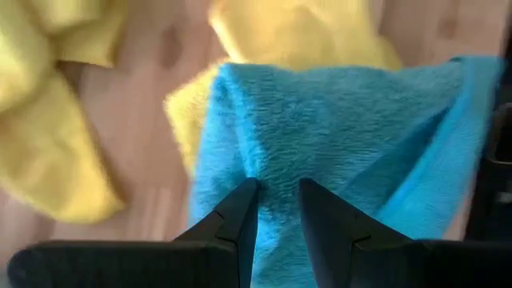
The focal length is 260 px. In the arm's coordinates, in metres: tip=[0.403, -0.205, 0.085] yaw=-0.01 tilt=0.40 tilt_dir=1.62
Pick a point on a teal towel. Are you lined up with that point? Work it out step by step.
Teal towel: at (276, 161)
Where the gripper would land: (281, 191)
Gap right in the image ≈ -0.002 m
Gap up in the image ≈ 0.013 m
Image right, in the arm's axes = (cos(yaw), sin(yaw)) = (cos(-0.01), sin(-0.01)) = (1.000, -0.010)
Image up, in the arm's axes = (-sin(yaw), cos(yaw)) = (0.010, 1.000)
Move = gap right × image right + gap up × image up = -0.002 × (1.000, -0.010) + 0.013 × (0.010, 1.000) = (-0.002, 0.013) m
Goal = tip + move = (0.403, -0.205) + (-0.002, 0.013) = (0.401, -0.192) m
Length of the move = √((-0.002)² + 0.013²) = 0.013 m
Lined up (within 0.02 m)? 0.013 < 0.02, so yes
